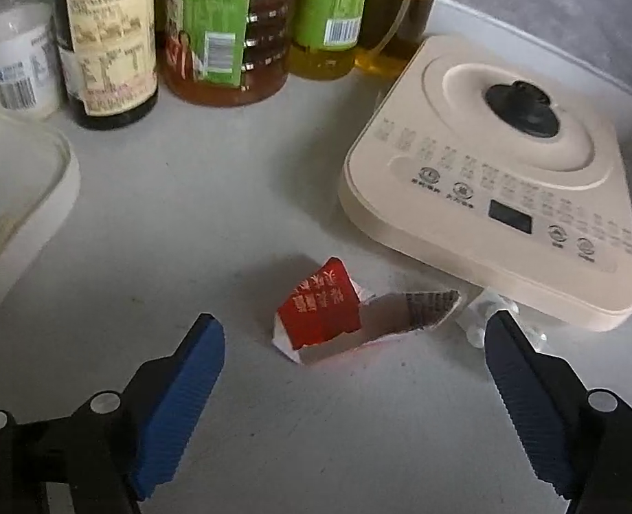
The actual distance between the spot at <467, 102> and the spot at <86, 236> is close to twenty-three centimetres.
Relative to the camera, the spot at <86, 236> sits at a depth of eighteen centimetres.
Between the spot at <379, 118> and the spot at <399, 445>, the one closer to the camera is the spot at <399, 445>.
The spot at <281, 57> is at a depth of twenty-four centimetres.
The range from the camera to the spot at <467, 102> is twenty-four centimetres.
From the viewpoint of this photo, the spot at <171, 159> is twenty-one centimetres away.
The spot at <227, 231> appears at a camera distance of nineteen centimetres.
